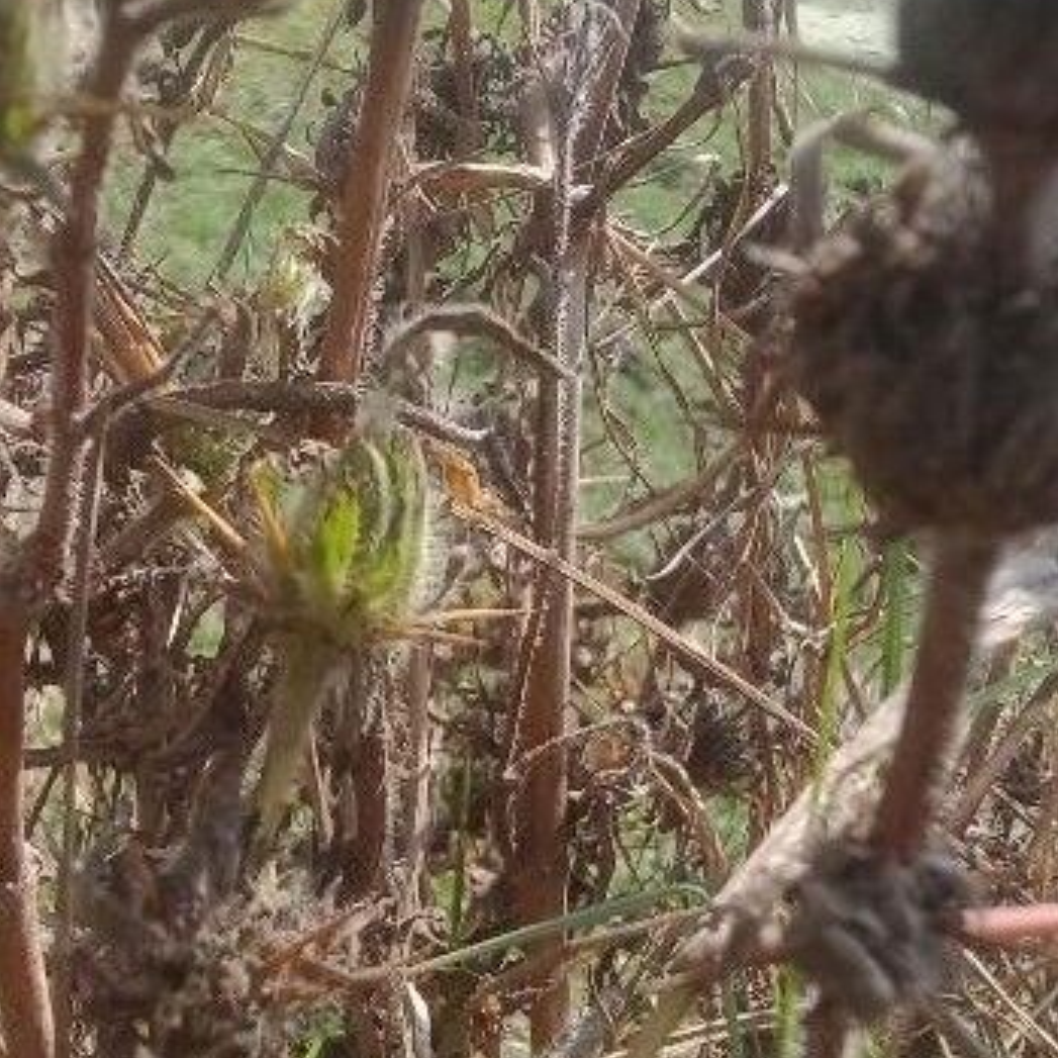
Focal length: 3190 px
- Need the farther of the green spiky flower head seen at <353, 538> and the dried seed pod seen at <977, 356> from the camera.
A. the dried seed pod
B. the green spiky flower head
- B. the green spiky flower head
- Quick check: how far is the dried seed pod seen at <977, 356> from the green spiky flower head seen at <353, 538>?
A. 58 mm
B. 239 mm
C. 484 mm
D. 118 mm
- D. 118 mm
- i wonder if the green spiky flower head seen at <353, 538> is wider than 40 mm
A. Yes
B. No
- B. No
